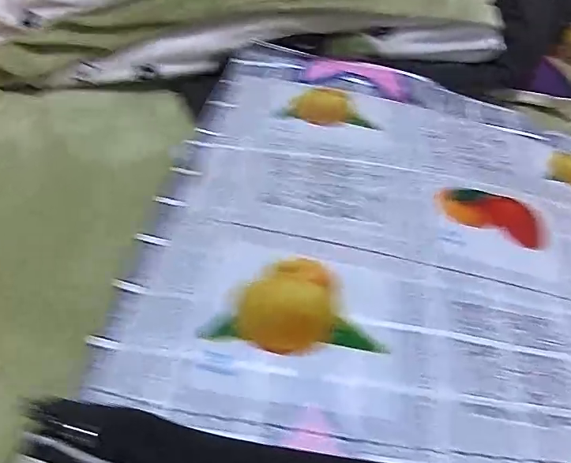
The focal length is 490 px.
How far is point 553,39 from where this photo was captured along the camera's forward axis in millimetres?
569

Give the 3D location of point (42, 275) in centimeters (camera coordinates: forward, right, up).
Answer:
(26.2, -14.3, -2.0)

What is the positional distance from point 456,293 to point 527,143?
0.264m

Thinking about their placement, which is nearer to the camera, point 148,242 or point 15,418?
point 15,418

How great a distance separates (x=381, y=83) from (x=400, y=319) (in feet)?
1.020

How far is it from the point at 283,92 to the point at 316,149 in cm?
9.4

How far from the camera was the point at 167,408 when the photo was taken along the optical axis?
0.195m

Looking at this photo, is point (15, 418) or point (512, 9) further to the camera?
point (512, 9)

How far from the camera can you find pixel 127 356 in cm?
21.6

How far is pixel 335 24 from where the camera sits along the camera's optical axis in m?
0.487

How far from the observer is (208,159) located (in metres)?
0.358

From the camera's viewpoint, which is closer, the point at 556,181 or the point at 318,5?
the point at 556,181

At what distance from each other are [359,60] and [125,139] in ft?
0.835

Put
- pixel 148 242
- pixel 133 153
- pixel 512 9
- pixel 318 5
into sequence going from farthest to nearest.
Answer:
pixel 512 9 > pixel 318 5 > pixel 133 153 > pixel 148 242

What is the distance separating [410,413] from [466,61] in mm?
457

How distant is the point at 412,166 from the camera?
0.372 metres

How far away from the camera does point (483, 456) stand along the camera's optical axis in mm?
186

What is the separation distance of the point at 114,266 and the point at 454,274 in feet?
0.656

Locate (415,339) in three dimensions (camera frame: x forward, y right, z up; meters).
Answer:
(0.238, 0.066, -0.052)

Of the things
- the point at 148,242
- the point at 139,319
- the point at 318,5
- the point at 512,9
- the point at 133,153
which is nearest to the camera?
the point at 139,319

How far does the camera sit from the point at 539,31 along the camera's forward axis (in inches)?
21.50

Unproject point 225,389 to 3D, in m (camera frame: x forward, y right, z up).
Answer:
(0.205, -0.026, -0.069)

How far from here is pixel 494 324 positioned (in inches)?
9.91
